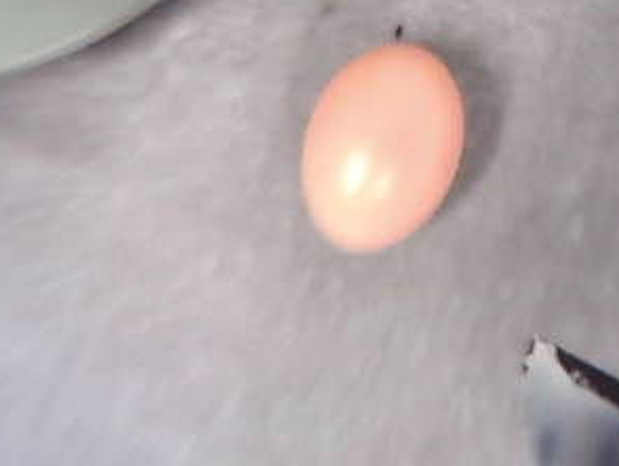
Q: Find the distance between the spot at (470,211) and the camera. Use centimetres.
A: 29.0
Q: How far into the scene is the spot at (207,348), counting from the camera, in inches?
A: 11.9
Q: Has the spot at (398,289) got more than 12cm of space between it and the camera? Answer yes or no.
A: Yes.
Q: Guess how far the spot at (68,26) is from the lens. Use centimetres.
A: 27.7
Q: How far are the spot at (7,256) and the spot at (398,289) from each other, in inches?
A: 5.3
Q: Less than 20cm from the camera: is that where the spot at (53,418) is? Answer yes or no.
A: No.
